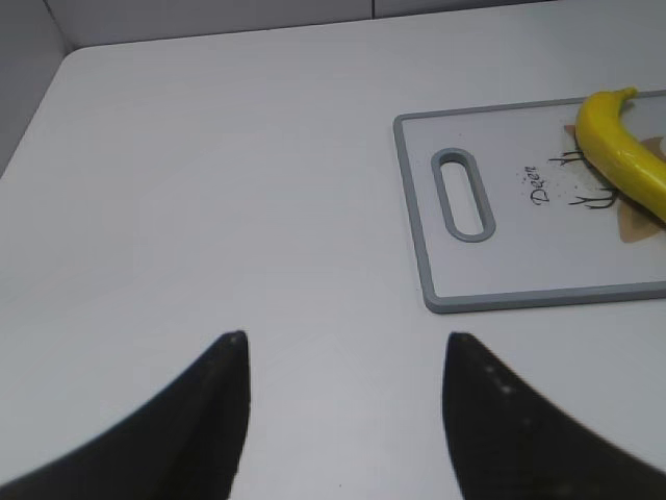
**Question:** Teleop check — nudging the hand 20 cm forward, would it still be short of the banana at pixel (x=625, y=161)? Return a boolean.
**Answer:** True

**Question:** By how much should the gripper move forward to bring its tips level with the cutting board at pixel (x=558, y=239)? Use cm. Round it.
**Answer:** 28

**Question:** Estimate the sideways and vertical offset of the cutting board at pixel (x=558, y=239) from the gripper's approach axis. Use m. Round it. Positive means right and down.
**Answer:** [+0.17, +0.07]

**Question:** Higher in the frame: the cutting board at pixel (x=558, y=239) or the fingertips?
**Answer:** The cutting board at pixel (x=558, y=239)

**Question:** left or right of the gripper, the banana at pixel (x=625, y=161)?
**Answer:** right

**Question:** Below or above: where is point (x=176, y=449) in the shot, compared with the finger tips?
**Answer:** Below

